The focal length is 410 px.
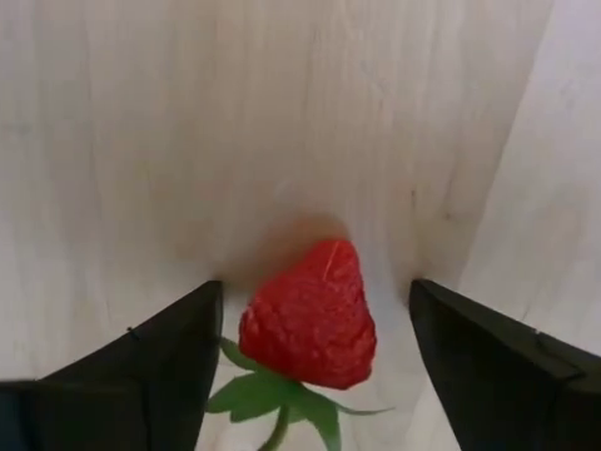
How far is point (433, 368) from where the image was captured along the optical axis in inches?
3.72

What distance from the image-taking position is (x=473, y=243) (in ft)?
0.35

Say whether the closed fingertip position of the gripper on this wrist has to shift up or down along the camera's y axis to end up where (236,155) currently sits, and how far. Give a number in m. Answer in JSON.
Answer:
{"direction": "up", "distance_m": 0.035}

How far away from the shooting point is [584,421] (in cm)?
5.5

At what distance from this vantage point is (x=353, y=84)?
0.289 ft

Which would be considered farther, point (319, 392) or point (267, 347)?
point (319, 392)

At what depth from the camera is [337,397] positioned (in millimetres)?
126

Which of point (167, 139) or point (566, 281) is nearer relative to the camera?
point (167, 139)

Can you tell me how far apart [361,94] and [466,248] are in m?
0.05

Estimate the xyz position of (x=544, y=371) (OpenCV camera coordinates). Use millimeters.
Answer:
(36, 22, 62)

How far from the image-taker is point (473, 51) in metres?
0.09

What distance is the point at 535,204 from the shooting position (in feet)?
0.33

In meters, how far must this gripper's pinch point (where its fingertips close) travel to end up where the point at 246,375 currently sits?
0.03

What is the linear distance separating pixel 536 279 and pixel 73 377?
0.11 m

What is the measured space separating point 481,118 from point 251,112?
51 millimetres

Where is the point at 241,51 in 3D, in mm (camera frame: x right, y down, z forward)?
(-13, -36, 84)

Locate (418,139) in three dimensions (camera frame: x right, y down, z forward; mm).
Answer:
(27, -19, 94)

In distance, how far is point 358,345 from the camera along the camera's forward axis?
9.5 centimetres

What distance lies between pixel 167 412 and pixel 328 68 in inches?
2.89

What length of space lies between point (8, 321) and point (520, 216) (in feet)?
0.46

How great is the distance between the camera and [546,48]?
8.7cm

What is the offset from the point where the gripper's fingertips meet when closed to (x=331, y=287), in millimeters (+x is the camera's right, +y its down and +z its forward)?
(3, -5, -15)

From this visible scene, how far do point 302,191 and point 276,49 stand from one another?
32mm

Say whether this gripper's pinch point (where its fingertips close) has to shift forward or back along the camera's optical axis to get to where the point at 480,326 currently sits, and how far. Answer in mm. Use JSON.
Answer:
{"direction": "back", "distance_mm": 32}

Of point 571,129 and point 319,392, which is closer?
point 571,129
